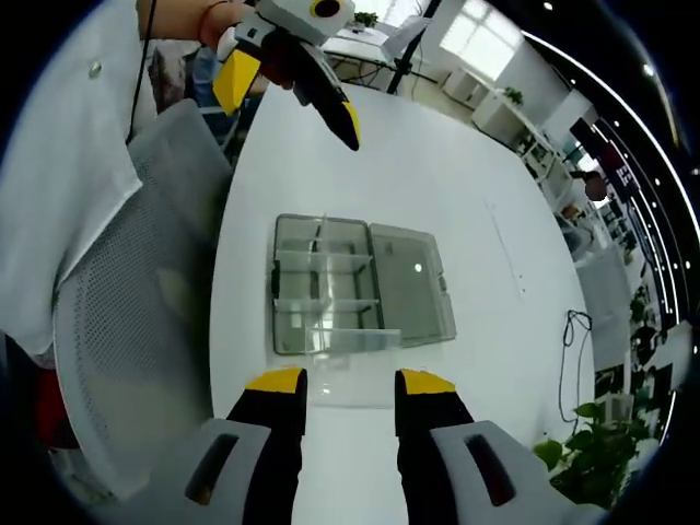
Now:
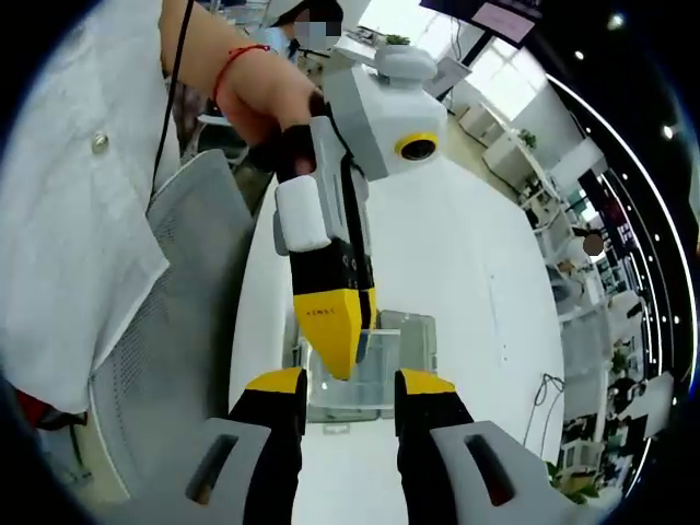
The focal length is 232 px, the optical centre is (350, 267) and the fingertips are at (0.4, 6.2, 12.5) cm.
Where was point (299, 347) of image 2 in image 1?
[279, 257]
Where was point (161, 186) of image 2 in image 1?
[139, 130]
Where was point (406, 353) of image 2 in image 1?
[408, 274]
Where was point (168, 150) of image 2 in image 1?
[145, 100]
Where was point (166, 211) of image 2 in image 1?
[144, 148]
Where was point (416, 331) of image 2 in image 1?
[415, 250]
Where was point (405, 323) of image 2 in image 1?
[401, 240]
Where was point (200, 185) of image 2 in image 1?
[175, 129]
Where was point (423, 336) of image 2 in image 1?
[425, 255]
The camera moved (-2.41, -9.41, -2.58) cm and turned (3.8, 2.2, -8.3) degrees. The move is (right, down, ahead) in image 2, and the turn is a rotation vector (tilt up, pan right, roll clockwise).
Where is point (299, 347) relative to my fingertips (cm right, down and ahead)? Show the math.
Match in image 1: (279, 257)
Lens distortion: small
With the camera's turn undone = (279, 257) rotated by (-3.8, -2.2, 8.3) degrees = (270, 261)
Disparity in y = 261 - 347 = -86 px
Pixels from centre = 261 - 267 = -6 px
Depth = (focal length * move down - pixels from centre * move ahead) / disparity = (232 * (-9.41) - (-6) * (-2.58)) / (-86) = (-2183.12 - 15.48) / (-86) = -2198.6 / (-86) = 25.6 cm
Right of the camera ≈ -6.0 cm
Down from the camera ≈ 9.3 cm
From the fingertips = (right, down, depth) - fingertips = (-6.0, 9.3, 25.6) - (0.4, 6.2, 12.5) = (-6.4, 3.1, 13.1) cm
Between the fingers? no
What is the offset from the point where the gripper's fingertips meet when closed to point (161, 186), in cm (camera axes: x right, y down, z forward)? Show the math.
Match in image 1: (139, 130)
Lens distortion: too large to triangulate
Depth by eye ≈ 16.8 cm
Right of the camera ≈ -19.5 cm
Down from the camera ≈ -8.4 cm
From the fingertips = (right, down, depth) - fingertips = (-19.5, -8.4, 16.8) - (0.4, 6.2, 12.5) = (-19.9, -14.6, 4.3) cm
Between the fingers? no
